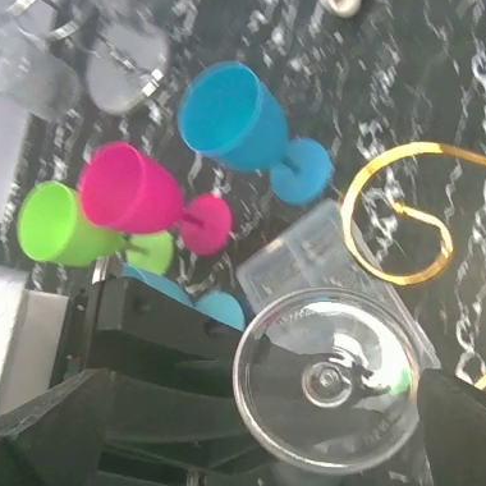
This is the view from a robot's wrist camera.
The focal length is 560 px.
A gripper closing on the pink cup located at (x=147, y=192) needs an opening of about 10 cm.
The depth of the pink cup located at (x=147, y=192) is 52 cm.
